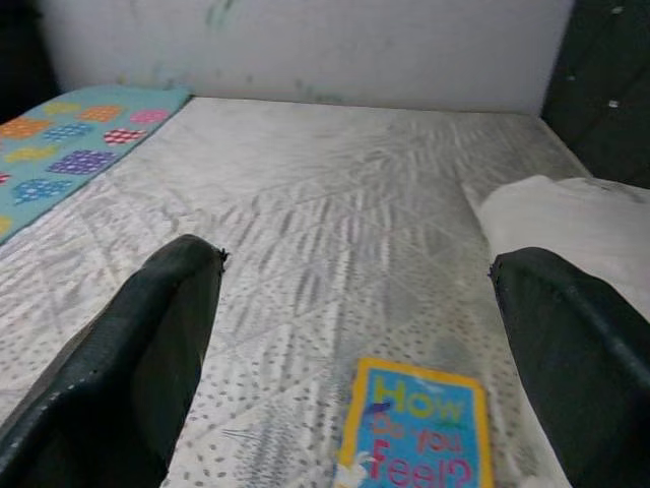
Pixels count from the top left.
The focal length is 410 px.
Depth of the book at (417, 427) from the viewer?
Looks like 47.5 centimeters.
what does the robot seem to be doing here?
probably reaching to pick up the book
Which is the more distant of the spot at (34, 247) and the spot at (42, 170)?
The spot at (42, 170) is further.
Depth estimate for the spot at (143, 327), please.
Roughly 6.3 centimeters.
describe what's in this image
Two dark gripper fingers reach over a bed with a pale patterned cover, with a colorful book near the front, a teal patchwork-print cloth at the left and a white pillow-like item at the right.
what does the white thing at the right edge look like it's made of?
soft fabric
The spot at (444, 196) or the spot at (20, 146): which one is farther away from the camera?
The spot at (20, 146), I'd say.
